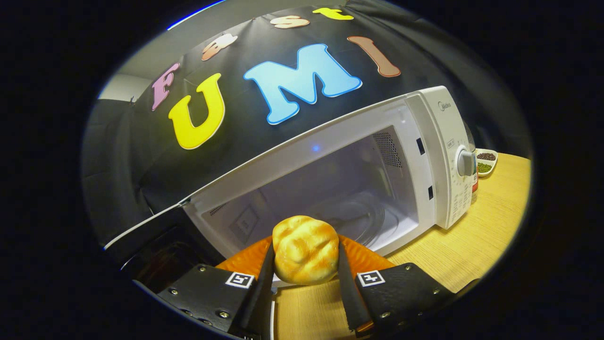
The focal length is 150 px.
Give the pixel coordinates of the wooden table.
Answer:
(472, 245)

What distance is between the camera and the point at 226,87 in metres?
0.43

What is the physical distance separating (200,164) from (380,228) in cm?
59.4

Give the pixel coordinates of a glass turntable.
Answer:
[352, 214]

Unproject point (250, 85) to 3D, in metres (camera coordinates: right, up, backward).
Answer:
(-0.195, 0.363, -0.428)

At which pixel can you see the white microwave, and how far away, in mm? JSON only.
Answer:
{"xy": [427, 141], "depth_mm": 139}

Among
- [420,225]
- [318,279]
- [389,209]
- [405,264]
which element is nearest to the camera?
[405,264]

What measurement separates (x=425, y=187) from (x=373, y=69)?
0.53 meters

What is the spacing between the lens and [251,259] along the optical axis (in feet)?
0.29

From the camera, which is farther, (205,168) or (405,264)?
(205,168)

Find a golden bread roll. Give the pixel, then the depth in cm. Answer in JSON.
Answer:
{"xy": [305, 249], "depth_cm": 10.2}

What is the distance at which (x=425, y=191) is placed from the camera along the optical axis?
16.5 cm

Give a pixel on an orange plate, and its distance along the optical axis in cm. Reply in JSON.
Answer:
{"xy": [363, 257], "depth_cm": 8.9}

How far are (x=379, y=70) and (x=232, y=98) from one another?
0.55 m

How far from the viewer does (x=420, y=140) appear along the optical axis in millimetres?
145

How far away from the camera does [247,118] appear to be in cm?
45.5

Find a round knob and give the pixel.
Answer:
(465, 162)

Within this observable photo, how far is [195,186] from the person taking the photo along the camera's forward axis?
489mm

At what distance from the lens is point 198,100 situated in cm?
43.5

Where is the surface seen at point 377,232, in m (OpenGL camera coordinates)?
(0.112, -0.102, -0.211)

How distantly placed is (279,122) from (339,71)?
0.30 m

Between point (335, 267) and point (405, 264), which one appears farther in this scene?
point (335, 267)

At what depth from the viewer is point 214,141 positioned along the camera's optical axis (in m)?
0.47
